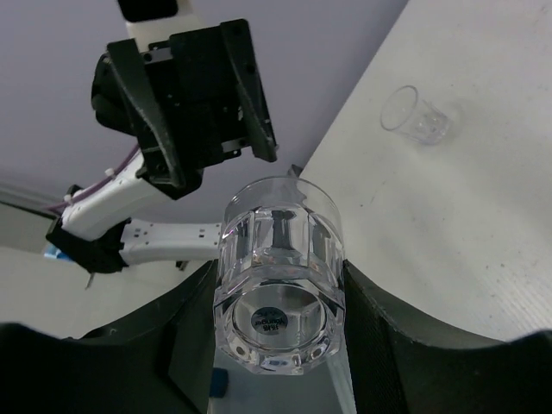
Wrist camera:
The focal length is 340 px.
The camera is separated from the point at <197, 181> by 39 cm.
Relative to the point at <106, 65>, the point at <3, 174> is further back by 41 cm.
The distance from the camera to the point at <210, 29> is 25 cm.
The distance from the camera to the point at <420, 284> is 42 cm.
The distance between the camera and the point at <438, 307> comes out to 39 cm.
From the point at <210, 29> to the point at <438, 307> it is 36 cm.
